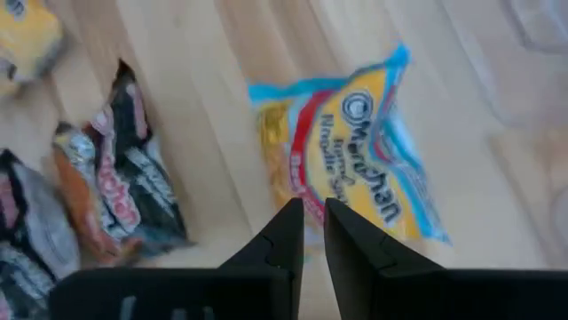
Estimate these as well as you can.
How far sideways must you move the gripper to be aligned with the beef packet at (115, 182)?
Left: 12.8 cm.
With respect to the gripper, is the fire-noodle packet at (340, 155) located on the left or on the right?
Right.
If the gripper moves 13 cm in the direction it points, is it still short of the fire-noodle packet at (340, 155), or not?
No.
